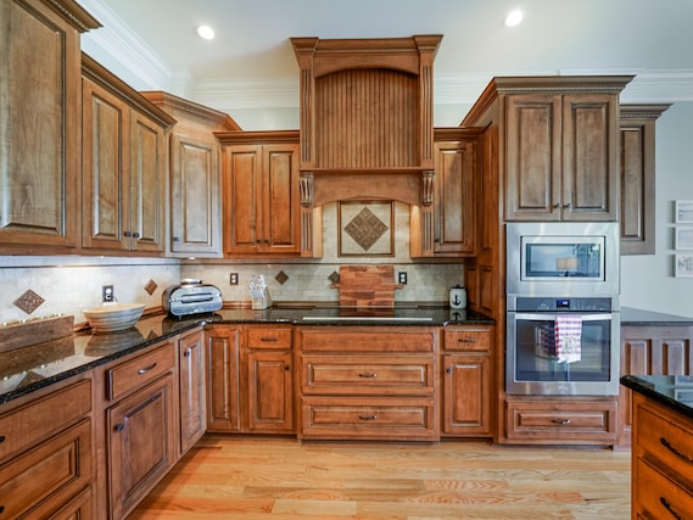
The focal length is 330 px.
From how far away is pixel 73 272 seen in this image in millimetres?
2124

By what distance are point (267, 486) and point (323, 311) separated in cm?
128

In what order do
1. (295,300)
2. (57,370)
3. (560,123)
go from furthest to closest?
(295,300)
(560,123)
(57,370)

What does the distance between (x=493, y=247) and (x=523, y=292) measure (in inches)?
14.6

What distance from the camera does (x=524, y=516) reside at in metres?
1.78

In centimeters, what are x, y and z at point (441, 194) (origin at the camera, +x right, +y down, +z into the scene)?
(79, -54, 268)

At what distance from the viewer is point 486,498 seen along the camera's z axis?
191 cm

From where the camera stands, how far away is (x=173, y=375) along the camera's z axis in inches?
83.3

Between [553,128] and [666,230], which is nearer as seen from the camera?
[553,128]

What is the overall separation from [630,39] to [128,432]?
4.34 meters

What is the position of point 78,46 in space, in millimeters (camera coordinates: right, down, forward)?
(-1308, -1045, 1668)

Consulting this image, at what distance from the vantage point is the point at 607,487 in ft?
6.45

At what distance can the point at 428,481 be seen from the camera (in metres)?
2.06

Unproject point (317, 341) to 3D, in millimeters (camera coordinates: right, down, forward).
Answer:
(-207, 595, 2420)

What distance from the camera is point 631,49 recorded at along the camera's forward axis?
266 centimetres

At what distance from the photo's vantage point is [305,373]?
2419 millimetres

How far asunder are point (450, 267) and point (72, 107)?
2775 mm

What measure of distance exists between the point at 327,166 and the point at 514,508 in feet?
8.42

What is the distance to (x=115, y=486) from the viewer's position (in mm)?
1601

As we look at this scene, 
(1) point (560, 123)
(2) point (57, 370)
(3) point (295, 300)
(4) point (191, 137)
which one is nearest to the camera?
(2) point (57, 370)

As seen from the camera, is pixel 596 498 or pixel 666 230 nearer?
pixel 596 498

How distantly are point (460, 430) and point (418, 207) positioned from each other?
5.69 feet

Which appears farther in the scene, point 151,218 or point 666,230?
point 666,230
